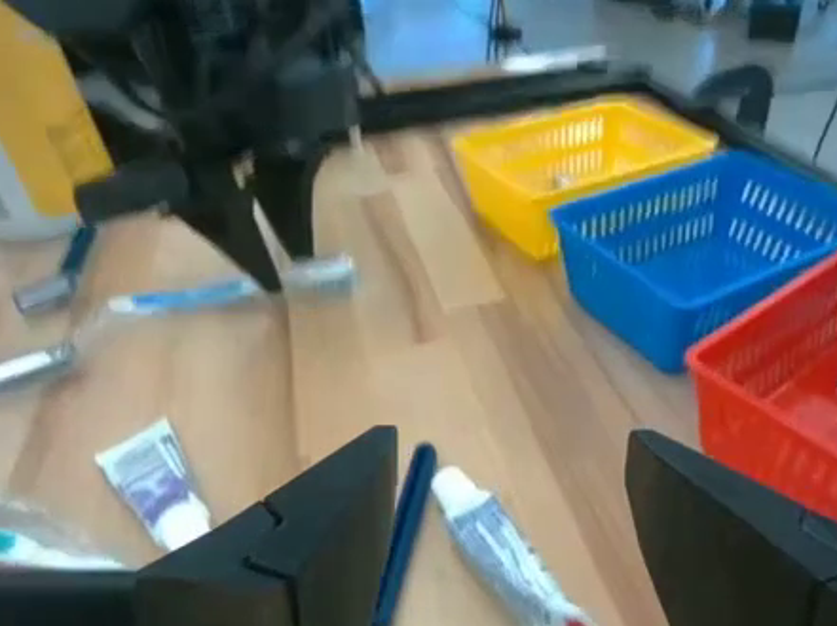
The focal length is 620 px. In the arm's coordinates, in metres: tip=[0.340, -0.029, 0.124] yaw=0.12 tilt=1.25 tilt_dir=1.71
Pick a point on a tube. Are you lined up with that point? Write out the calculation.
Tube: pixel (509, 551)
Going straight down, the gripper lands: below the picture
Offset right in the picture: about -0.002 m
Offset up in the picture: about 0.056 m
Picture right, in the arm's axes = (cos(yaw), sin(yaw)) = (cos(0.12), sin(0.12)) = (0.993, 0.120)
Picture up, in the arm's axes = (-sin(yaw), cos(yaw)) = (-0.120, 0.993)
Move = offset right * picture right + offset up * picture up = -0.002 * (0.993, 0.120) + 0.056 * (-0.120, 0.993) = (-0.009, 0.055) m
Goal = tip + move = (0.340, -0.029) + (-0.009, 0.055) = (0.331, 0.026) m
Length of the move = sqrt((-0.009)^2 + 0.055^2) = 0.056 m
Lined up (within 0.02 m)? 0.056 >= 0.02, so no
